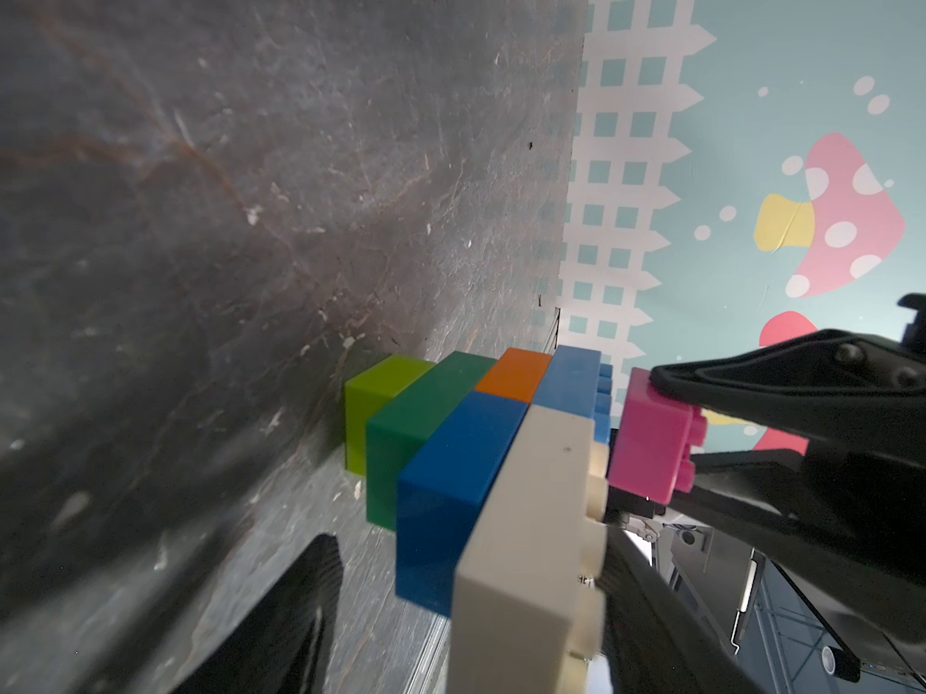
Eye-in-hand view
### If the lime brick at (373, 388) were pushed toward the right edge of the photo, would it get horizontally farther from the pink square lego brick at (662, 425)?
(1) yes
(2) no
2

### Reading across the image the way English is read, which one comes later, the pink square lego brick at (662, 425) or the lime brick at (373, 388)?
(1) the lime brick
(2) the pink square lego brick
2

